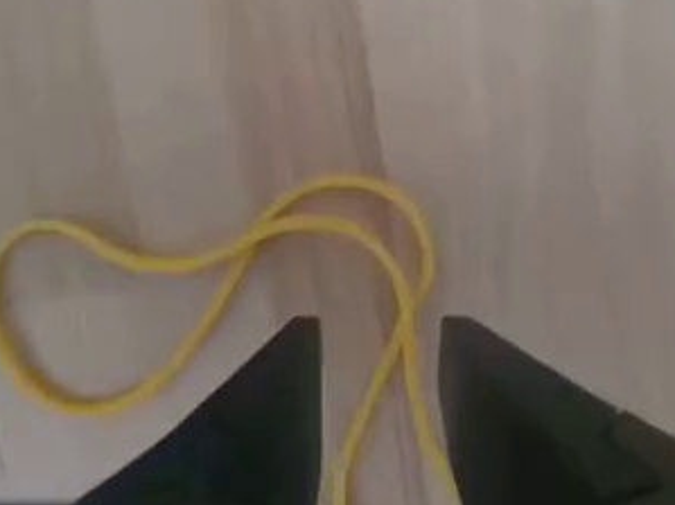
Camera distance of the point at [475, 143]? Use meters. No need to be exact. That's 0.13 meters.
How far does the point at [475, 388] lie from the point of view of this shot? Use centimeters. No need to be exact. 9 centimeters from the camera.
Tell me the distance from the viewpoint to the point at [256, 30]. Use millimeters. Somewhere near 126 millimeters.
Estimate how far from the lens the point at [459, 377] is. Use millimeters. 93 millimeters.
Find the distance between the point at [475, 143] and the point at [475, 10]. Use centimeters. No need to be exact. It comes to 2 centimeters.
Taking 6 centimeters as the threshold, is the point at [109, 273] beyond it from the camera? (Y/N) Y
